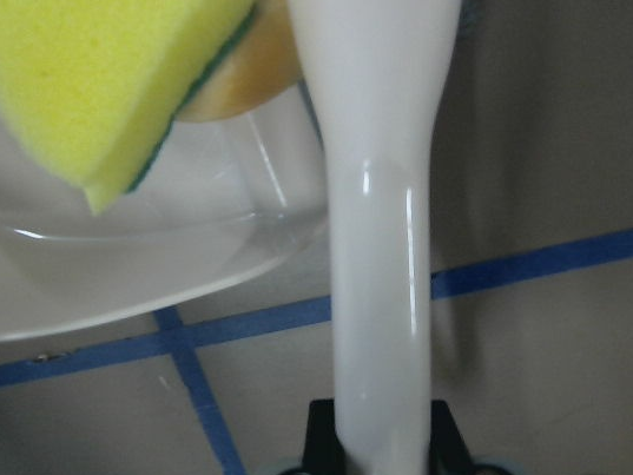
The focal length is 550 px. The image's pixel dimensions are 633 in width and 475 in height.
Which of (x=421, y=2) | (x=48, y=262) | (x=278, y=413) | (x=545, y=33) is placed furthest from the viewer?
(x=278, y=413)

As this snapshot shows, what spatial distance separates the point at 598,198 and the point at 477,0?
0.069m

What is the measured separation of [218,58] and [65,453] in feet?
0.636

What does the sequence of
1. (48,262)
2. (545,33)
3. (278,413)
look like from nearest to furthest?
1. (545,33)
2. (48,262)
3. (278,413)

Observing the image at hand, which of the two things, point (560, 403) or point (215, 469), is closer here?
point (560, 403)

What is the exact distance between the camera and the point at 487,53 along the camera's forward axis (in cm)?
15.5

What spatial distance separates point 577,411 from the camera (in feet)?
0.628

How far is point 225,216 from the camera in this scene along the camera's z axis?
0.181m

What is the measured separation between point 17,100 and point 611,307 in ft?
0.584

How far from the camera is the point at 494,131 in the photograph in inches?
6.37

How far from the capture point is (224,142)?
0.172m

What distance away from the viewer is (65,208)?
0.620 feet

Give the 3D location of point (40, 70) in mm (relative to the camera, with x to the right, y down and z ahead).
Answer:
(-56, -34, 113)

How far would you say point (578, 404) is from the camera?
7.50 inches

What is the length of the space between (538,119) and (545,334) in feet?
0.239

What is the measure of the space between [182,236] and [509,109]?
4.36 inches

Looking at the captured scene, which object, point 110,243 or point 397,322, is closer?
point 397,322

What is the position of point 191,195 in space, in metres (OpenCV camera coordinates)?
(-0.041, -0.014, 0.180)

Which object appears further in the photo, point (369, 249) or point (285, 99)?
point (285, 99)

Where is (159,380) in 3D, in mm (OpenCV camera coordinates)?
(-60, 55, 214)

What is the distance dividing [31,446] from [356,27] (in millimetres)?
222

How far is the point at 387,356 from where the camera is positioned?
124 millimetres

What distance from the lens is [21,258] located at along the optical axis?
18.6 centimetres
